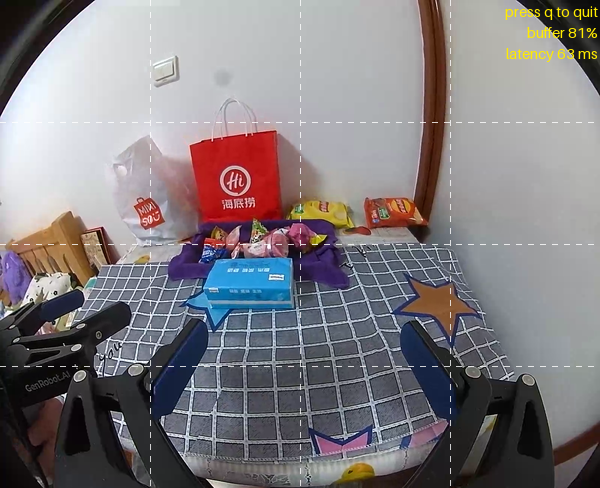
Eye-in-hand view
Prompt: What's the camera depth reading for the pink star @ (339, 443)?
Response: Maybe 21.1 cm.

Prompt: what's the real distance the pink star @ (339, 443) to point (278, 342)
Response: Looks like 18.4 cm.

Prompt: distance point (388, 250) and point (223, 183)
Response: About 45.8 cm, straight-line.

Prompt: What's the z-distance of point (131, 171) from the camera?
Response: About 43.8 cm from the camera.

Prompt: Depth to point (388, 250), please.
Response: Roughly 54.1 cm.

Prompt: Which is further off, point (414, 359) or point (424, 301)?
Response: Looks like point (424, 301).

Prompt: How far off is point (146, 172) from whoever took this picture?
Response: About 46.5 cm.

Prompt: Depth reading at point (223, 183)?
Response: About 56.6 cm from the camera.

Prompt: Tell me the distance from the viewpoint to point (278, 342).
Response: It's roughly 34.6 cm from the lens.

